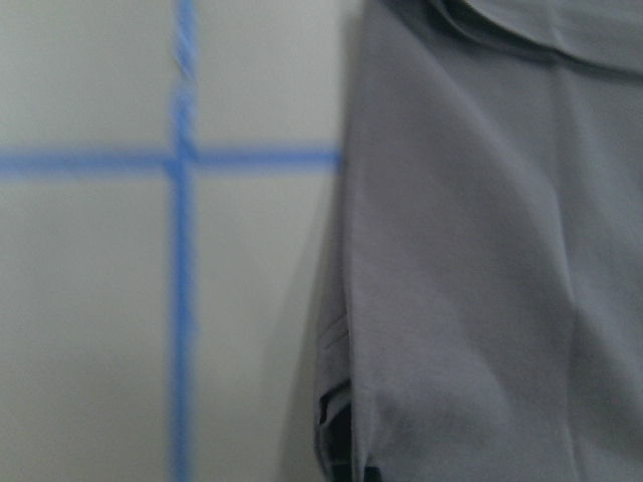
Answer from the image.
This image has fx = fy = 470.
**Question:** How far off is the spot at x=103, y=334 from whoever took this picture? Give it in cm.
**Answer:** 21.5 cm

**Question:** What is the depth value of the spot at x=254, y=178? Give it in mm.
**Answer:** 241 mm

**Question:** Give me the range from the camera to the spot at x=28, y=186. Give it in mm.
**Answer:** 234 mm

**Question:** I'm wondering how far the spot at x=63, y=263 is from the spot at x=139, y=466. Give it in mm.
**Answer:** 99 mm

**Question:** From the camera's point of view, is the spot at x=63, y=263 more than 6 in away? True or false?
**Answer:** true

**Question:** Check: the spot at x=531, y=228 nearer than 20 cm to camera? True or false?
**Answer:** false

